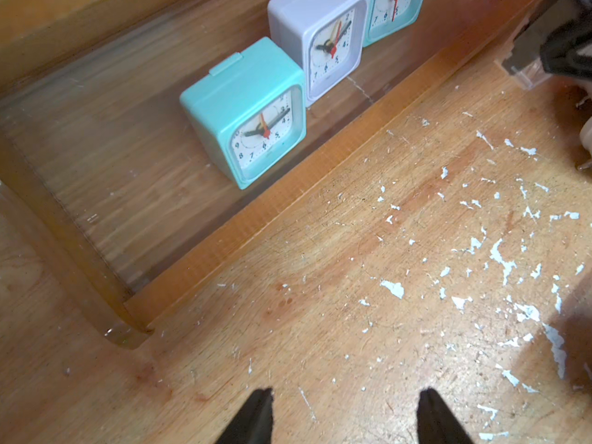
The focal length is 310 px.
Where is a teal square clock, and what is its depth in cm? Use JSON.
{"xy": [244, 104], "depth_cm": 15.7}
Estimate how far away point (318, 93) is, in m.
0.227
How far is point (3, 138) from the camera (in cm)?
20.2
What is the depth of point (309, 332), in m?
0.212
